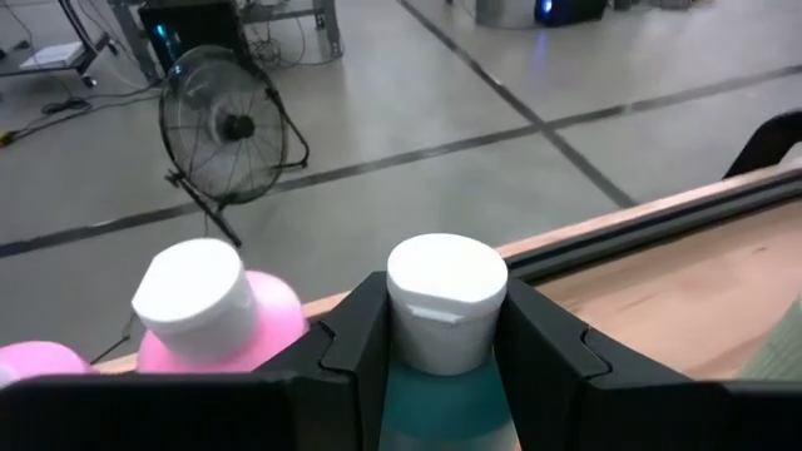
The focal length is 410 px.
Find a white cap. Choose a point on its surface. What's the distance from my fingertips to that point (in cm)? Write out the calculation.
Where the fingertips would meet: at (441, 299), depth ~ 11.0 cm
White cap: at (446, 269), depth ~ 9.1 cm
Ahead = object depth - fingertip depth = 9.1 - 11.0 = -1.9 cm
Right of the fingertips ~ 0.0 cm
Down from the fingertips ~ -1.0 cm
Distance = sqrt(ahead**2 + right**2 + down**2) = sqrt((-1.9)**2 + 0.0**2 + (-1.0)**2) = 2.1 cm
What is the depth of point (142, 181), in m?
1.824
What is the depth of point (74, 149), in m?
2.019
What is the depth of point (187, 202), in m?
1.707
